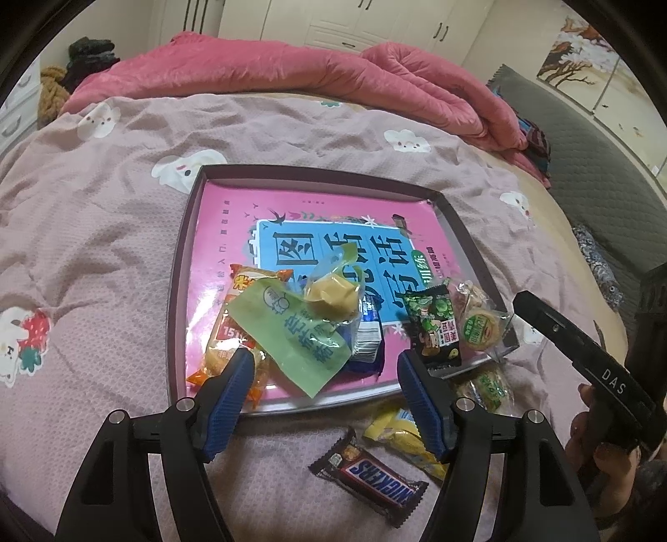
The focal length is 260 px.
Working rightmost-first in the camera view, which should be grasped before the other, the green packet seen at 307,347 or the black-green packet seen at 434,334?
The black-green packet
A scan reads the image's pixels row by row starting from the bottom. Which does it reach first, the yellow packet seen at 394,427 or the black-green packet seen at 434,334?
The yellow packet
If the image were wrongly displayed as its mirror image, which way would one look from the black-green packet seen at 434,334 to find the green packet seen at 307,347, left or right?
Right
